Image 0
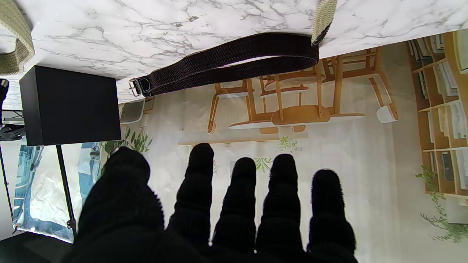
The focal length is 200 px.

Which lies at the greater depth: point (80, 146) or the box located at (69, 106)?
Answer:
Point (80, 146)
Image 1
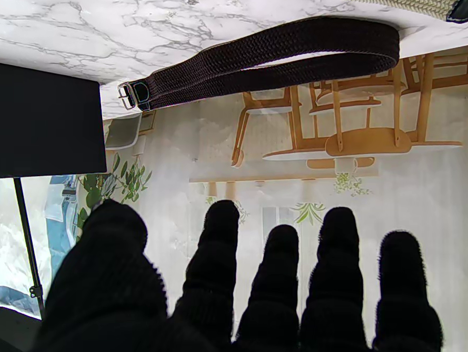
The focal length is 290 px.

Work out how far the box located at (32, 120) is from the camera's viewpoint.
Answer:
425 millimetres
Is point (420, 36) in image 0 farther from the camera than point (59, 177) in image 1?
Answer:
No
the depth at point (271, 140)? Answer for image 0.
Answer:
670 millimetres
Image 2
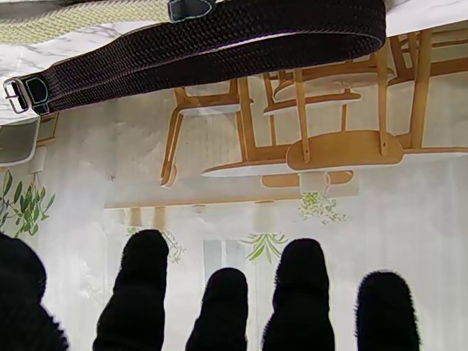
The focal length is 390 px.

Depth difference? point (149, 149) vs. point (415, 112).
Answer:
127 millimetres
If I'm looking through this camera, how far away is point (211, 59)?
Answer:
403 millimetres
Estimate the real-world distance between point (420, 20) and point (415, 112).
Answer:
270 millimetres
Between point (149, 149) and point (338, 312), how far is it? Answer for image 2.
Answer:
459 millimetres
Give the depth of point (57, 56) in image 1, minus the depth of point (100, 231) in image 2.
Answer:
-404 millimetres
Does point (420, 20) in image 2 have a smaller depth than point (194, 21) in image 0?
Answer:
No
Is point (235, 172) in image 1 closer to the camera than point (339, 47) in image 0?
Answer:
No
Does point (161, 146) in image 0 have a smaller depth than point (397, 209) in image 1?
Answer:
No
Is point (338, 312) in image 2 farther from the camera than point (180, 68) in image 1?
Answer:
Yes
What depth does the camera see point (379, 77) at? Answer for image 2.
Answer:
653 millimetres
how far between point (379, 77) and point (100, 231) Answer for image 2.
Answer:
592 millimetres
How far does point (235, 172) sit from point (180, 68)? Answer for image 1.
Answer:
376 millimetres
